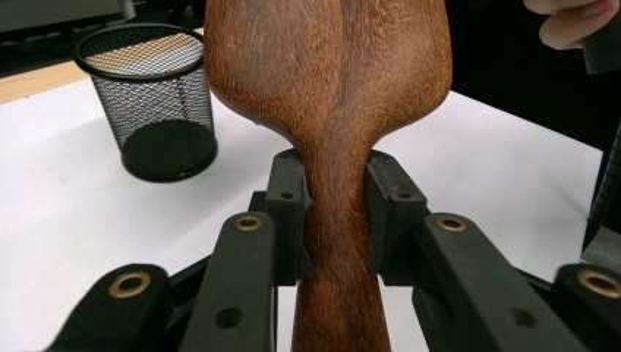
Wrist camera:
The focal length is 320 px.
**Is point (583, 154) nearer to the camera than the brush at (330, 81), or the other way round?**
The brush at (330, 81).

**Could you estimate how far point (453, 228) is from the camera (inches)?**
3 in.

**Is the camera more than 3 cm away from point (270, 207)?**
Yes.

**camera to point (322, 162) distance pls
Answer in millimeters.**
97 mm.

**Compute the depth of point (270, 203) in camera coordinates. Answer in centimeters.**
8 cm.

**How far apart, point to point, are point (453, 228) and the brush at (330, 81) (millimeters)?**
56 mm.

